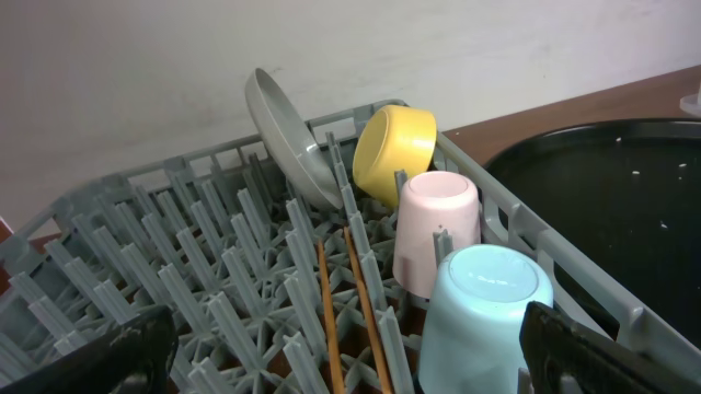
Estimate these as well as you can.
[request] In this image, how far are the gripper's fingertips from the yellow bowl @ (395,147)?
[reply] 0.276 m
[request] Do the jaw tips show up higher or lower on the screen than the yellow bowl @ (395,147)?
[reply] lower
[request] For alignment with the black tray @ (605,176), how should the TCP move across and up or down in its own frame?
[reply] 0.291 m to the right, 0.084 m down
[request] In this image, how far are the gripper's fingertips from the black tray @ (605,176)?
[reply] 0.429 m
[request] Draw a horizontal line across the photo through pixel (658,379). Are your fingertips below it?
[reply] no
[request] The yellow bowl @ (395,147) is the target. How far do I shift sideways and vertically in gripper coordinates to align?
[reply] 0.044 m to the right, 0.039 m down
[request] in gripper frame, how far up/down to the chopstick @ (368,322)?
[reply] 0.141 m down
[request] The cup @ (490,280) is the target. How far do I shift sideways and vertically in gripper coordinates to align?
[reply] 0.071 m to the right, 0.045 m down
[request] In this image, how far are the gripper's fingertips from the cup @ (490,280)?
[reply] 0.112 m
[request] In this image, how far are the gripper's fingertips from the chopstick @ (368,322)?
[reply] 0.199 m
